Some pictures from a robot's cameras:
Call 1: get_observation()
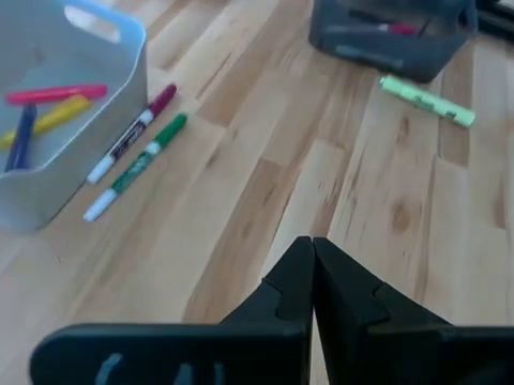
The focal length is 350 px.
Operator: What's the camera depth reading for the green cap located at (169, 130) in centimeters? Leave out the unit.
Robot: 34.6
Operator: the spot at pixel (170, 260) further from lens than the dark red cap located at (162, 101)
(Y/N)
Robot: N
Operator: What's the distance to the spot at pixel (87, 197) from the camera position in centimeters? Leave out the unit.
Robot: 30.9
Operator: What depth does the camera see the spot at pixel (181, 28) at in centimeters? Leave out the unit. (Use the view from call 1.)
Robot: 44.0
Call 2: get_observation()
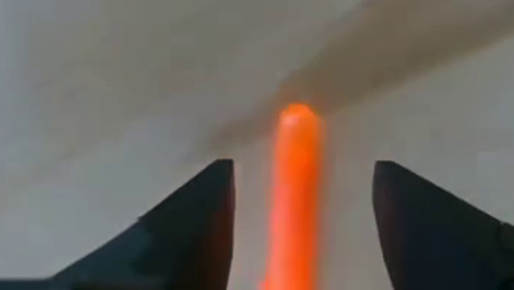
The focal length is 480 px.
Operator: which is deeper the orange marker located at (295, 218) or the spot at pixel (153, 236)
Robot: orange marker located at (295, 218)
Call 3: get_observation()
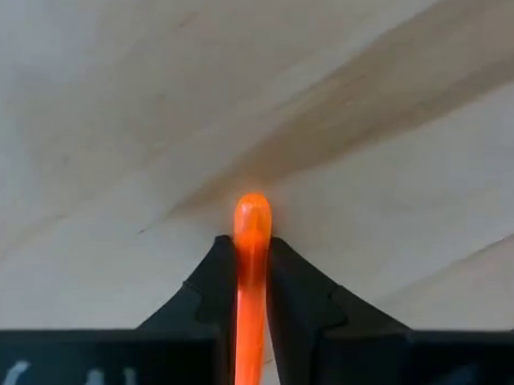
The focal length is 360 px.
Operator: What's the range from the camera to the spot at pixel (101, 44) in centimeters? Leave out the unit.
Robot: 7.7
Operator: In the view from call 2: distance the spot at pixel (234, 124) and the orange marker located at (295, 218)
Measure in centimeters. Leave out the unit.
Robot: 3.2
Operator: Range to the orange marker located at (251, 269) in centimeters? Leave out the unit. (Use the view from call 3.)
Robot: 10.6
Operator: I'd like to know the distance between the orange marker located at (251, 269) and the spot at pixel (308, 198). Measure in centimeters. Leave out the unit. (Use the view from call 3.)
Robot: 2.7
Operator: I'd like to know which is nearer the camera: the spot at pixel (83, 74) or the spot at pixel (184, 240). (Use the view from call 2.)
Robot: spot at pixel (184, 240)
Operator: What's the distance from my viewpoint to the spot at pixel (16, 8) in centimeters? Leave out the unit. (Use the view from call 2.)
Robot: 10.1
